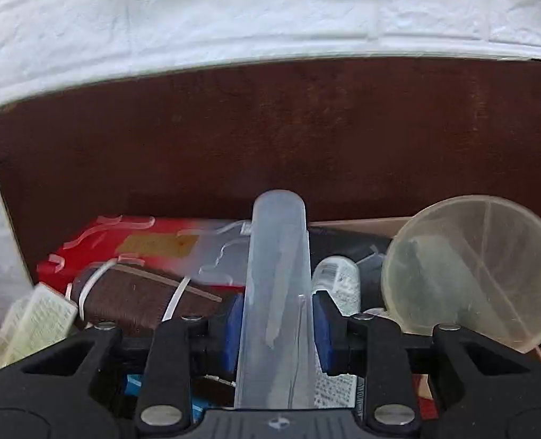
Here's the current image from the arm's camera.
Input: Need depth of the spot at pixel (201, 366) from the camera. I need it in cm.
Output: Close to 8.8 centimeters.
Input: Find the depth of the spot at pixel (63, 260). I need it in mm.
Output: The spot at pixel (63, 260) sits about 230 millimeters away.
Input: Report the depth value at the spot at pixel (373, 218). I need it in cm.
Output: Estimated at 32.4 centimeters.
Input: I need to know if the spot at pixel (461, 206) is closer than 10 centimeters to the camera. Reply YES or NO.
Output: NO
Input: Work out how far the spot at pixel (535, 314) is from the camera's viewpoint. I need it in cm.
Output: 14.7 centimeters.
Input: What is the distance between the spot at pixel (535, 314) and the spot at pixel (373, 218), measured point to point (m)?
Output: Just about 0.186 meters.
